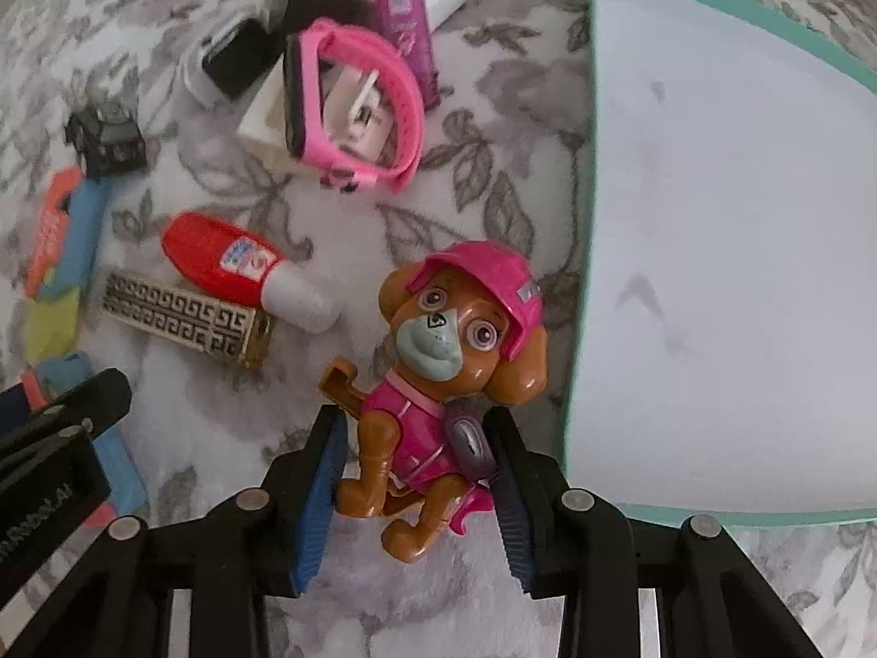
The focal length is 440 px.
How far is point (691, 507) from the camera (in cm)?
12.0
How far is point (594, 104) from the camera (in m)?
0.128
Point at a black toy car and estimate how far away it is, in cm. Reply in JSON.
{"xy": [106, 135], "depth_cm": 16.2}
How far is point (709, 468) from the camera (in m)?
0.122
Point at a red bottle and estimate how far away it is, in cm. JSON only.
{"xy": [229, 261], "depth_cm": 14.4}
